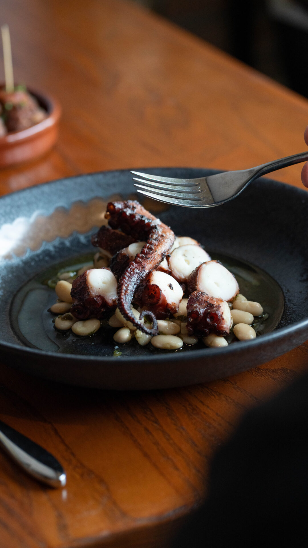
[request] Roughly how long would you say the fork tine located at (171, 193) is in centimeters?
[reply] Approximately 4.8 cm.
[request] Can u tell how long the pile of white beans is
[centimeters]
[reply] close to 12.9 cm
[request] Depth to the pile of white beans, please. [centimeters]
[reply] The pile of white beans sits about 48.3 cm away.
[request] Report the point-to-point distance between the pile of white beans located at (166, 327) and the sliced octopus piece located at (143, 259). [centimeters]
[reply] I get 4.6 cm.
